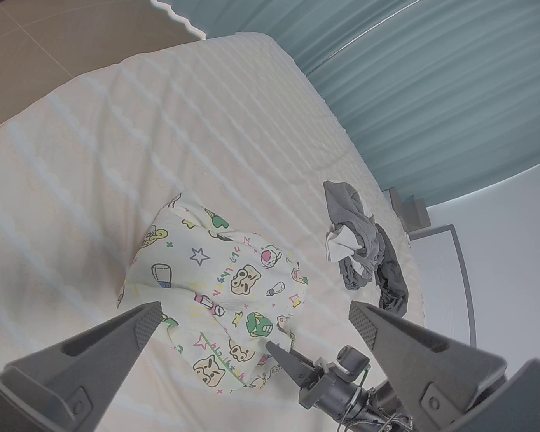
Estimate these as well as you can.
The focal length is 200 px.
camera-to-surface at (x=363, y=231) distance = 58.6 cm.
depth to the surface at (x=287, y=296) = 34.6 cm.
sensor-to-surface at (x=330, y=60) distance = 107.6 cm.
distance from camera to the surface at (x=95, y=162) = 21.1 cm.
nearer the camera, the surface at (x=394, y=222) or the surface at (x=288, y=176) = The surface at (x=288, y=176).
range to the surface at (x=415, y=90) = 105.1 cm.
